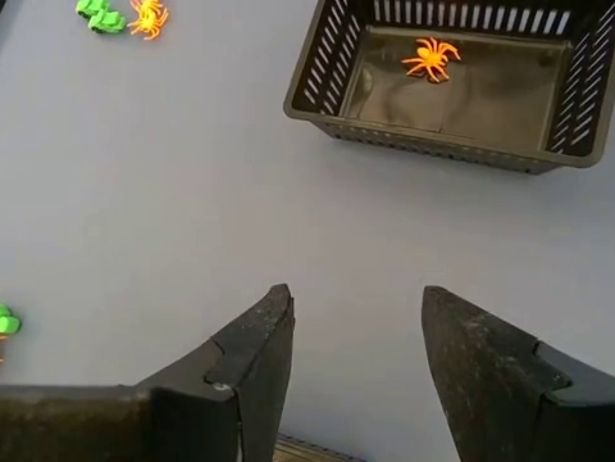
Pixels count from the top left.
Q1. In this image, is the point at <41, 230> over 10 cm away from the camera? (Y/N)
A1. Y

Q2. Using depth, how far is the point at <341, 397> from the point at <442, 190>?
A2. 13.4 cm

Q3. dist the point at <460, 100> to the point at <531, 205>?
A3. 7.7 cm

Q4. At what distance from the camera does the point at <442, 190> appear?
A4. 24.9 cm

